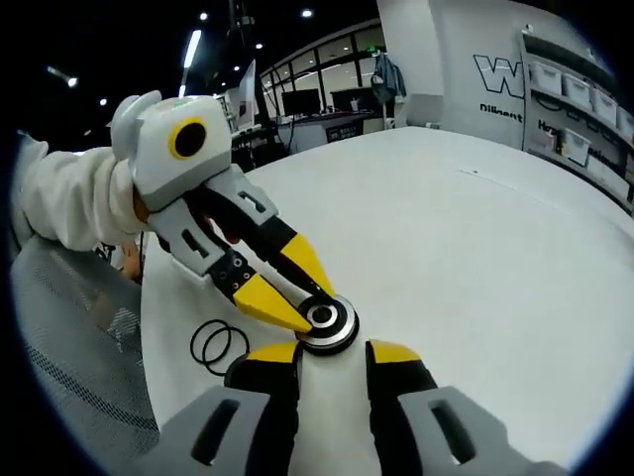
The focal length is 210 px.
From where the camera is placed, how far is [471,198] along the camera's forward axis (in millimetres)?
252

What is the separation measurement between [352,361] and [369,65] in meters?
3.871

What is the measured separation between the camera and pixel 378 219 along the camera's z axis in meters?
0.238

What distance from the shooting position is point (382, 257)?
0.187 meters

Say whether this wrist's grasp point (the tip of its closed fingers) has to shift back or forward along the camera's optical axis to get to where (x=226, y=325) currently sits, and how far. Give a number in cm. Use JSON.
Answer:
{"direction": "forward", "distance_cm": 2.2}

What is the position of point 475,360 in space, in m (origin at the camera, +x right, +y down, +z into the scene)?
(0.095, 0.075, 0.094)

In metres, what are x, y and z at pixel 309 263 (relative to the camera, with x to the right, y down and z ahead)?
(-0.012, 0.013, 0.133)

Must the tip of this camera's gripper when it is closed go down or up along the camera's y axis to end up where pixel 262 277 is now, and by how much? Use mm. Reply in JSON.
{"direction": "up", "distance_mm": 42}

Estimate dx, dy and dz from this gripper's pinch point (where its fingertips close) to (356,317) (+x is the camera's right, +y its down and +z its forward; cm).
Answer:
(1.4, -1.4, 0.4)

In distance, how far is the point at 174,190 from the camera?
104mm

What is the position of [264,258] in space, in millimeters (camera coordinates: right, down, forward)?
(-46, 11, 145)

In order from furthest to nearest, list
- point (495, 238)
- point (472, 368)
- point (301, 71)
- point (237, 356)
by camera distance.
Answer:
point (301, 71) > point (495, 238) > point (237, 356) > point (472, 368)

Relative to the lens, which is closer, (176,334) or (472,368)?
(472,368)

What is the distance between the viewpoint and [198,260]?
0.106 m

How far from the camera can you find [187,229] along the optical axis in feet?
0.362

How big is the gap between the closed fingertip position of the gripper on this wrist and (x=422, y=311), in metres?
0.066

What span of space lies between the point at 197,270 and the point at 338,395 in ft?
0.356

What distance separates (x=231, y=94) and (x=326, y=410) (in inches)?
236.22

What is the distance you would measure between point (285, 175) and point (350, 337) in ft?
1.276

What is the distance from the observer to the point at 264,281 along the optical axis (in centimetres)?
11.5

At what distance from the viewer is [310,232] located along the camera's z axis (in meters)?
0.237

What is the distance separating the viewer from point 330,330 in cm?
12.0

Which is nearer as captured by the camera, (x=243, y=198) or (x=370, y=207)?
(x=243, y=198)

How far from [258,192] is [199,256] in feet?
0.214

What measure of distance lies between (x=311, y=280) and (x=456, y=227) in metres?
0.176

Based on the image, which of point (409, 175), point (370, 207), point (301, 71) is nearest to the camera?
point (370, 207)

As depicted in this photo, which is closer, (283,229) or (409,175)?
(283,229)
